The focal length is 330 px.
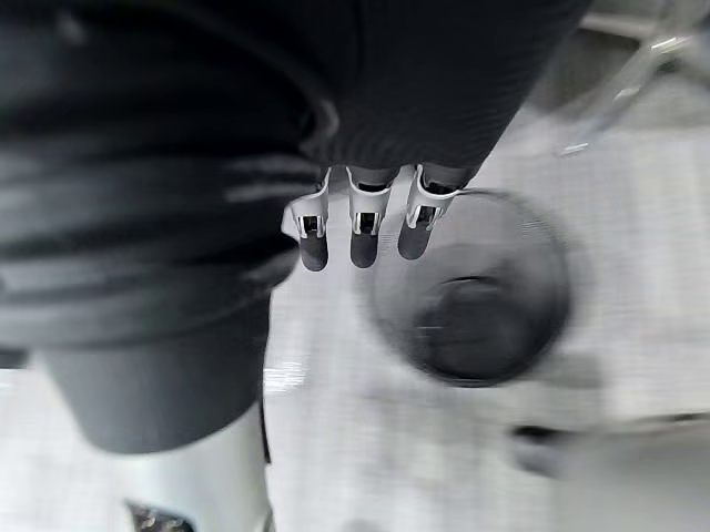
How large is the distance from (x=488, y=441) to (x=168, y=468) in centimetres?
55.0

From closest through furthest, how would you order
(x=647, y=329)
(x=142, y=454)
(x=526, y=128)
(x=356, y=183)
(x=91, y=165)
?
(x=91, y=165) → (x=142, y=454) → (x=356, y=183) → (x=647, y=329) → (x=526, y=128)

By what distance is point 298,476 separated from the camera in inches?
24.02

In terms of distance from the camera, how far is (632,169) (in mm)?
517

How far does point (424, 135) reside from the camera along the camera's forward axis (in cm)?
7.1

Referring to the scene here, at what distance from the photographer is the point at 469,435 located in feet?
1.707

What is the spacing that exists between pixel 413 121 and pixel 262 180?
32 millimetres

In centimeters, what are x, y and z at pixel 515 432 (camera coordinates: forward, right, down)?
(49.7, 25.2, 22.7)

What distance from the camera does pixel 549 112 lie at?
590mm

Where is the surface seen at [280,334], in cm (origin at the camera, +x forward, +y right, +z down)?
(70.7, -13.8, 11.4)

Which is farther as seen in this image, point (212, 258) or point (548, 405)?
point (548, 405)

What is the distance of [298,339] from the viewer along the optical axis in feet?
2.238

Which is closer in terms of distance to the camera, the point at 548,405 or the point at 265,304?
the point at 265,304

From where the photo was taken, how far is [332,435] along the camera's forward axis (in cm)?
60.4

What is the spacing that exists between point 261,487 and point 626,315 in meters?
0.582

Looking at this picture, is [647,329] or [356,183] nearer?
[356,183]

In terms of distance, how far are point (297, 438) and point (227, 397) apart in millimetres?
627

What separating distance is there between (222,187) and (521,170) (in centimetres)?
65.4

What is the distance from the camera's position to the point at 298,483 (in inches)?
23.88

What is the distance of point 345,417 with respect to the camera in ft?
1.974

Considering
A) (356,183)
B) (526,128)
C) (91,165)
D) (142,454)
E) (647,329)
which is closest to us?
(91,165)

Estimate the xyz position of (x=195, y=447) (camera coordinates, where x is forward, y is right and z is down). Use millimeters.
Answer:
(67, -30, 33)

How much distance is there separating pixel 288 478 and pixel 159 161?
2.268 ft
